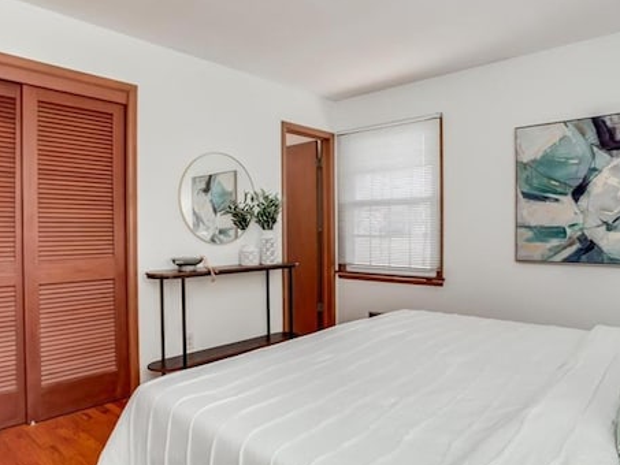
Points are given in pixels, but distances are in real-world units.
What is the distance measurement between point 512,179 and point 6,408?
366 cm

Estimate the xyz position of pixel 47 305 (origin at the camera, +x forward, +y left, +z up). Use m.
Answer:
(2.64, 1.60, -0.44)

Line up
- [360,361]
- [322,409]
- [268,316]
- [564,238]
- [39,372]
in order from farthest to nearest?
1. [268,316]
2. [564,238]
3. [39,372]
4. [360,361]
5. [322,409]

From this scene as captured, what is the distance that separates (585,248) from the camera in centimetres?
301

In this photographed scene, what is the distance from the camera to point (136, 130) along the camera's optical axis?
9.69 feet

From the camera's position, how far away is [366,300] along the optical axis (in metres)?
4.23

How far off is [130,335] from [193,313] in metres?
0.49

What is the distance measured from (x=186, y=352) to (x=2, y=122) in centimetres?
190

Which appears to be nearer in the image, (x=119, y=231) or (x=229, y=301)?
(x=119, y=231)

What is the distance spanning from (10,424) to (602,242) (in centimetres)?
384

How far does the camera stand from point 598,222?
295 centimetres

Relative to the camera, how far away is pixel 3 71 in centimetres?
241

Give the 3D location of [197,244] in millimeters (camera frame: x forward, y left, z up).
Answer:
(3327, 859, -86)

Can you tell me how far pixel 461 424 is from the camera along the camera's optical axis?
47.3 inches

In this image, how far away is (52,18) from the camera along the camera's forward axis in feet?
8.35

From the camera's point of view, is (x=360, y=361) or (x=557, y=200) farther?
(x=557, y=200)

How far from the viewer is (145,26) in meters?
2.74

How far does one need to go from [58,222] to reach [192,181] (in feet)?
3.12

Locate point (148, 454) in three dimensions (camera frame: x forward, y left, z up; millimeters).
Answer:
(1407, 515, -707)

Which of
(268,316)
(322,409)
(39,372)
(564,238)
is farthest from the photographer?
(268,316)

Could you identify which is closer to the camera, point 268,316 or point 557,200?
point 557,200

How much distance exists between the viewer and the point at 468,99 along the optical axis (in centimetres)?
354

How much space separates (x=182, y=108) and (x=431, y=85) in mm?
2105
